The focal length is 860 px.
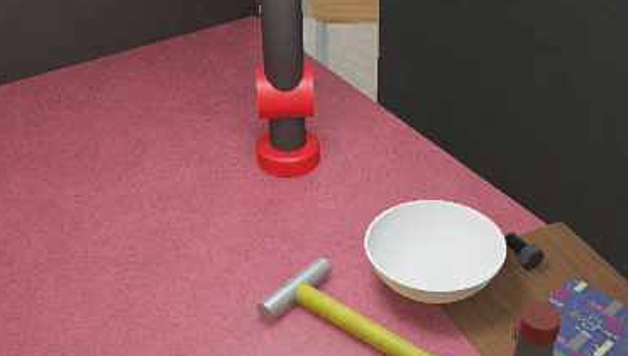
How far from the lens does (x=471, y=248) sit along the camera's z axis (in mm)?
1119

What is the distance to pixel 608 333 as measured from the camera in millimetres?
984

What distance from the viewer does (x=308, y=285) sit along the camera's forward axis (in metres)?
1.064

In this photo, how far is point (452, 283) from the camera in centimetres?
108.7

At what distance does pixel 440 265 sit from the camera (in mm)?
1117

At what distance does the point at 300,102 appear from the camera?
4.029 ft

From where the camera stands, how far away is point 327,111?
144.6cm
